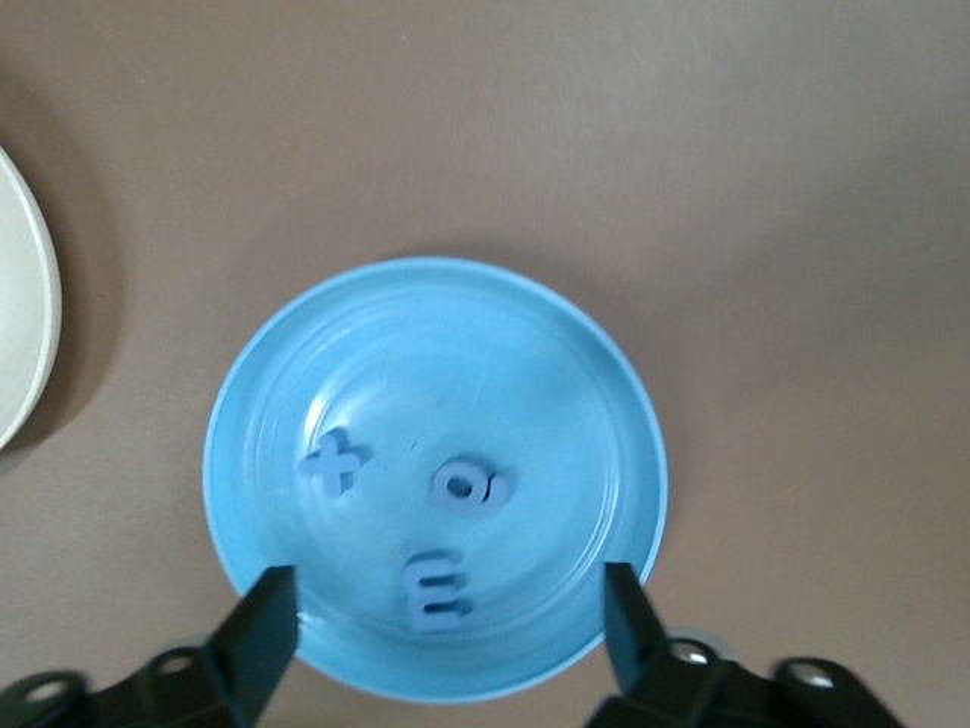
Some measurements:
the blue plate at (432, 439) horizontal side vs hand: Left.
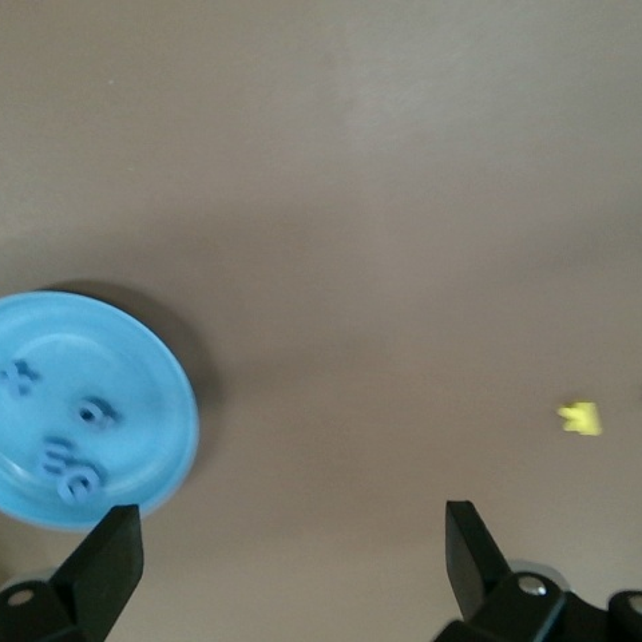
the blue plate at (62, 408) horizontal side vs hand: Left.
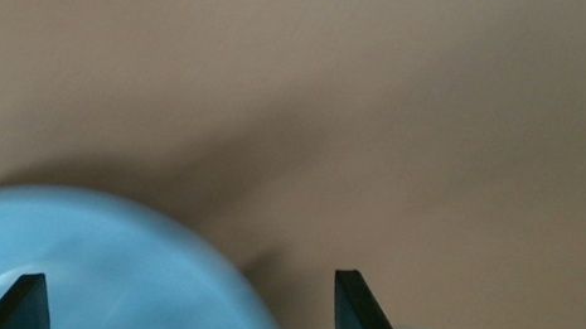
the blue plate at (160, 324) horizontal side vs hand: Left.
